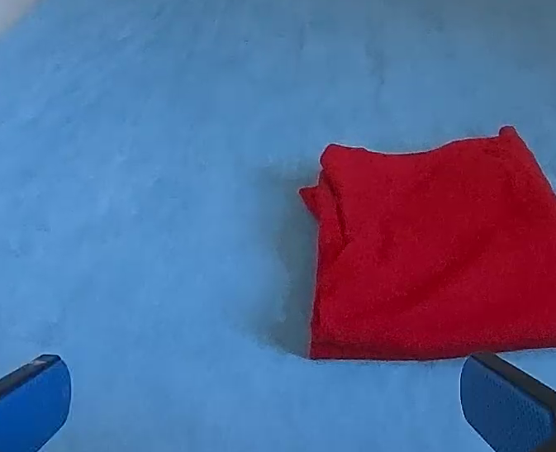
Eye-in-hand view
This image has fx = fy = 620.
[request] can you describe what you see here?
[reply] a folded piece of red cloth is lying on a plain blue surface, over toward the right. the tips of two blue and black gripper fingers poke in at the bottom corners. the rest of the surface looks empty.
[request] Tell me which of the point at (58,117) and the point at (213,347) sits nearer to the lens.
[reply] point at (213,347)
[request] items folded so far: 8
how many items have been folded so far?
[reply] 8 items have been folded so far.
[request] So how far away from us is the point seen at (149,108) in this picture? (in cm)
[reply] 75.4
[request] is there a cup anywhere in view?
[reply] no, there's no cup in view.
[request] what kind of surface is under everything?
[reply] it's a plain light blue surface that looks a bit uneven in tone.
